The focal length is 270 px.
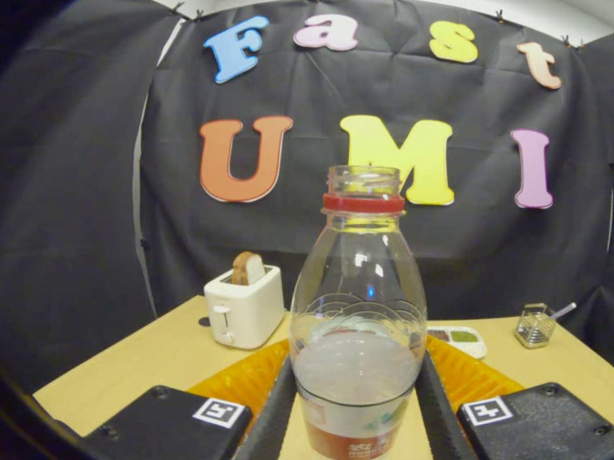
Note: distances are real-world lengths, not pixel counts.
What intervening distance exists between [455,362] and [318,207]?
0.69m

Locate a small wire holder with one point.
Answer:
(535,325)

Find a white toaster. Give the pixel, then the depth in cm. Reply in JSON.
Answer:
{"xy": [244, 311], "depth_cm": 52.3}

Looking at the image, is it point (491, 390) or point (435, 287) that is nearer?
point (491, 390)

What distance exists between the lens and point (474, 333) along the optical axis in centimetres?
54.1

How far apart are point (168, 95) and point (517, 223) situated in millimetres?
1308

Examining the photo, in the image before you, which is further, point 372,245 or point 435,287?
point 435,287

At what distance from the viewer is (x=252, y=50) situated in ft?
2.59

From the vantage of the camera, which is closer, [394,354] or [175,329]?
[394,354]

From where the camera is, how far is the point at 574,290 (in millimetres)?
616

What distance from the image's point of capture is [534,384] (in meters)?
0.31

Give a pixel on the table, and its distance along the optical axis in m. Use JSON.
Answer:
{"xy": [144, 359], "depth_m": 0.465}

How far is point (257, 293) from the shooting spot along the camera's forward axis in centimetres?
55.5

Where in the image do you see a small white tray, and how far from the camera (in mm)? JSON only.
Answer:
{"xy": [462, 339], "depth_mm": 520}

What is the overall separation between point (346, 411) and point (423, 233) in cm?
70.8

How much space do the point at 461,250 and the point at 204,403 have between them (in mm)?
792

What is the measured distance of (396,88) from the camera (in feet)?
2.35

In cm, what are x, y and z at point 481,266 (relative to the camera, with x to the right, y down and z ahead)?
(51.7, 12.4, 69.5)

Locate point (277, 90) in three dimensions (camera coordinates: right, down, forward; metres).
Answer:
(-0.116, -0.517, 0.782)

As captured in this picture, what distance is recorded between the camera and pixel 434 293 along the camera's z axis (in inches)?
28.73

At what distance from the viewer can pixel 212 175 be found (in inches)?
32.49

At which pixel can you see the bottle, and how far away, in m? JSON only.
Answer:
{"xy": [359, 325], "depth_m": 0.089}
